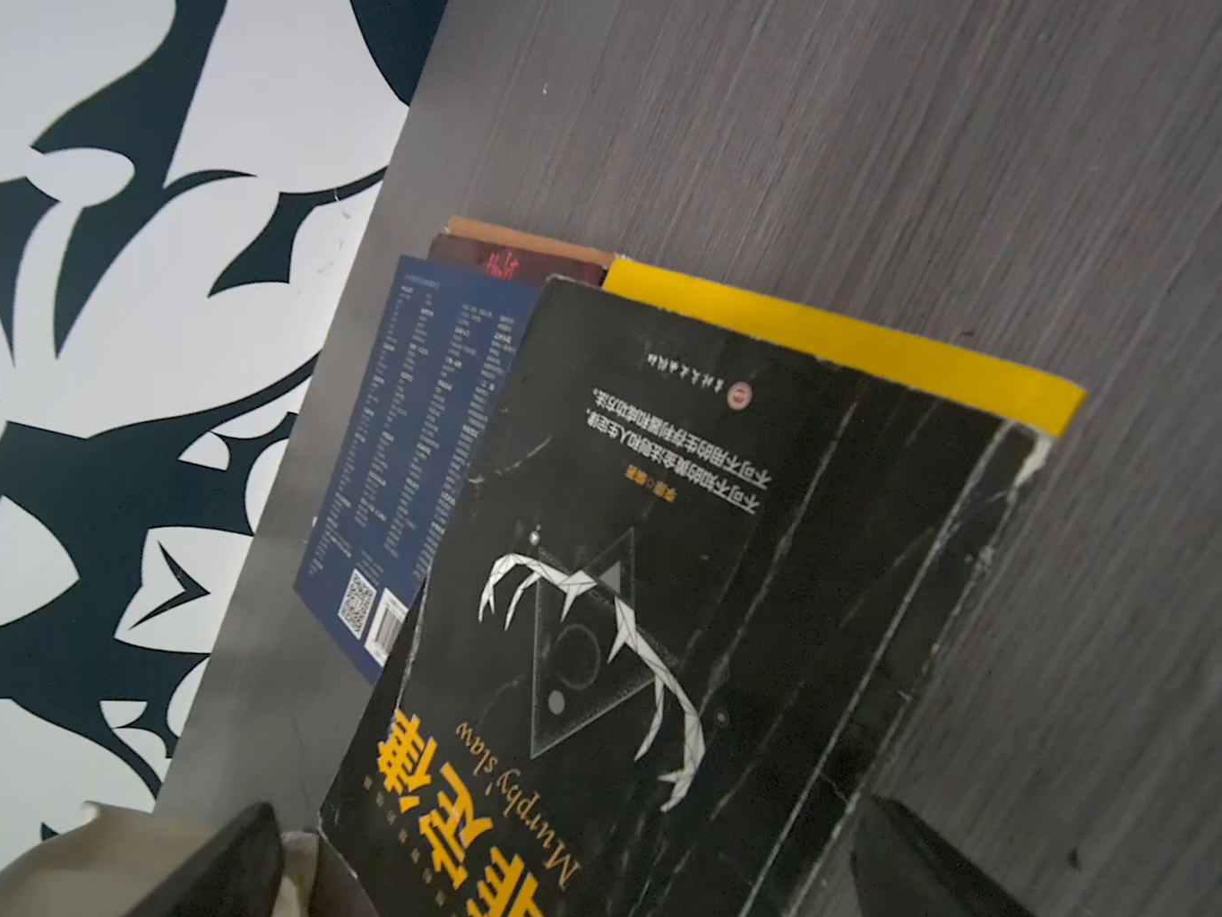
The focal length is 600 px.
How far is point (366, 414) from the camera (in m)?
0.324
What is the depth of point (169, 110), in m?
0.407
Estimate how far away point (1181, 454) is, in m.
0.126
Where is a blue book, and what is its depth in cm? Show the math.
Location: (415, 464)
Edges: (336, 641), (475, 260)
Size in pixels = sqrt((475 - 336)^2 + (641 - 260)^2) = 406 px
True size ≈ 19.2 cm
Distance from the camera = focal length * true size / size in pixels = 600 * 19.2 / 406 = 28.4 cm
